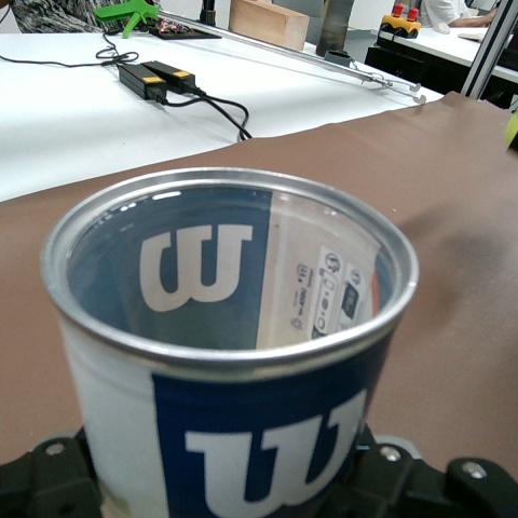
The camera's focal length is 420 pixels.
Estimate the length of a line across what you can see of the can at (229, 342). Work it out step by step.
Physical size ≈ 6.7 cm
Endpoints: (65, 342), (390, 342)
Apparent size = 390 − 65 = 325 px
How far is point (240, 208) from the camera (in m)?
0.130
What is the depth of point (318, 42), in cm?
127.2
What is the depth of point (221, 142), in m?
0.637
